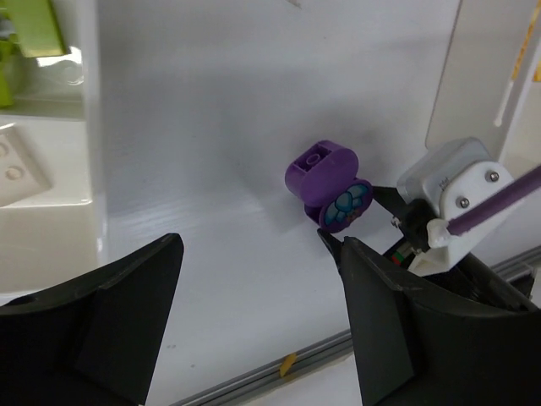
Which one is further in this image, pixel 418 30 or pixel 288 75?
pixel 418 30

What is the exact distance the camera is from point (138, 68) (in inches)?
9.12

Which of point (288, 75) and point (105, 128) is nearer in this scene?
point (105, 128)

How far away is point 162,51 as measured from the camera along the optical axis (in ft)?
0.77

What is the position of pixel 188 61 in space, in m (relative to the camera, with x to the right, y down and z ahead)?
(-0.060, -0.106, 0.242)

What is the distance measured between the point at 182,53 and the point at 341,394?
0.49 metres

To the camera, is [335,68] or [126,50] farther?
[335,68]

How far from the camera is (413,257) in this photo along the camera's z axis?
0.21 meters

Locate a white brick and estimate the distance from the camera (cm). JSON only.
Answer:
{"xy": [17, 169], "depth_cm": 22.3}

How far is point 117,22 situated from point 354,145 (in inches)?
8.85

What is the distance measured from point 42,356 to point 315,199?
0.808 ft

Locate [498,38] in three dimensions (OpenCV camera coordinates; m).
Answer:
(0.193, -0.142, 0.278)

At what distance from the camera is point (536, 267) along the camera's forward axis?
571mm

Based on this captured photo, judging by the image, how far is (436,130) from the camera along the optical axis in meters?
0.35

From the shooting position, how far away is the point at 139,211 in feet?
0.89

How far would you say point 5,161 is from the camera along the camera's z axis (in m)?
0.22

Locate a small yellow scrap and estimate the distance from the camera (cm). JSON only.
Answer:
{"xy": [287, 364], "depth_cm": 42.3}

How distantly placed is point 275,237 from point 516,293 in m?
0.20

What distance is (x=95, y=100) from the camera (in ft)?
0.50
